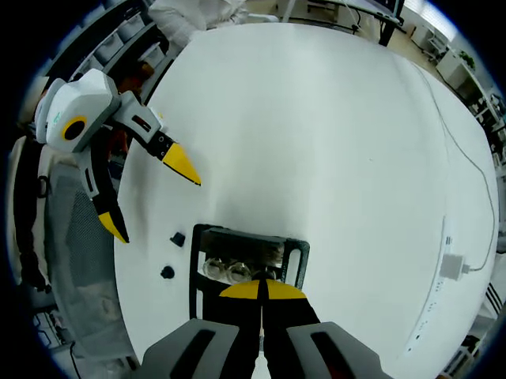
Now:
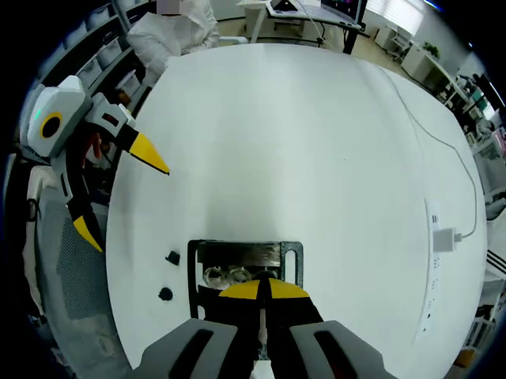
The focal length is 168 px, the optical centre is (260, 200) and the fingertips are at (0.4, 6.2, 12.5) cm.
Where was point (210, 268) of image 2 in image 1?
[211, 260]
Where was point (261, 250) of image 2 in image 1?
[265, 249]
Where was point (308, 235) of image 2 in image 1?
[318, 234]
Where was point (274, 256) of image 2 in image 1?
[277, 257]
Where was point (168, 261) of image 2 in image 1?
[173, 242]
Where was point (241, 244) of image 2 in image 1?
[246, 239]
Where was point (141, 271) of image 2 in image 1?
[146, 248]
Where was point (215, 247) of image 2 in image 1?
[216, 239]
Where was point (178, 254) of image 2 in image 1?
[184, 236]
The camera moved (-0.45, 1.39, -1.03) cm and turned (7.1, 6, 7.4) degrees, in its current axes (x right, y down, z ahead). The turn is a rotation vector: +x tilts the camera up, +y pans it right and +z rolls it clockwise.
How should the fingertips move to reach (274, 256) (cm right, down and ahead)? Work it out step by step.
In image 1: (277, 257)
Lens distortion: small
Corrected for the turn = (277, 257) rotated by (-7.1, -6, -7.4) degrees = (269, 279)
Disparity in y = 279 - 256 = 23 px
Pixels from centre = 279 - 200 = 79 px
Depth = (focal length · move down - pixels from centre · move ahead) / disparity = (168 · 1.39 - 79 · (-1.03)) / 23 = (233.52 - (-81.37)) / 23 = 314.89 / 23 = 13.7 cm
Right of the camera = (x - centre x) · depth / focal length = (274 - 260) · 13.7 / 168 = 1.1 cm
Down from the camera = (y - centre y) · depth / focal length = (256 - 200) · 13.7 / 168 = 4.6 cm
Offset = (right, down, depth) - fingertips = (1.1, 4.6, 13.7) - (0.4, 6.2, 12.5) = (0.7, -1.6, 1.2) cm
Between the fingers? maybe
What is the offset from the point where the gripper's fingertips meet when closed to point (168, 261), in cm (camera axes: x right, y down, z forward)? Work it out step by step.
In image 1: (173, 242)
Lens distortion: too large to triangulate
Depth by eye ≈ 17.3 cm
Right of the camera ≈ -11.2 cm
Down from the camera ≈ 7.4 cm
Offset = (right, down, depth) - fingertips = (-11.2, 7.4, 17.3) - (0.4, 6.2, 12.5) = (-11.6, 1.2, 4.8) cm
Between the fingers? no
